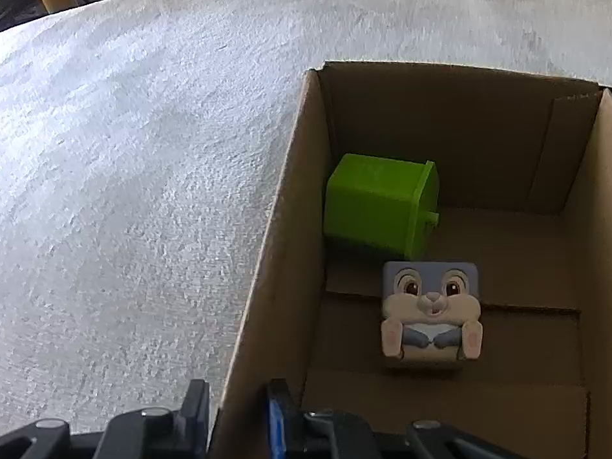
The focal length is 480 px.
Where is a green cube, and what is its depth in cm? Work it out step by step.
Pixel: (379, 202)
Edges: (377, 249), (386, 158)
Size in pixels = sqrt((386 - 377)**2 + (249 - 158)**2) = 91 px
True size ~ 4.2 cm
Distance from the camera = focal length * true size / size in pixels = 480 * 4.2 / 91 = 22.2 cm
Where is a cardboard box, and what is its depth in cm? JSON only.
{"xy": [580, 380], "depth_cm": 17.2}
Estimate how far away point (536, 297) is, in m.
0.200
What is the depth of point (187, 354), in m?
0.244
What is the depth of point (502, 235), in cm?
22.3
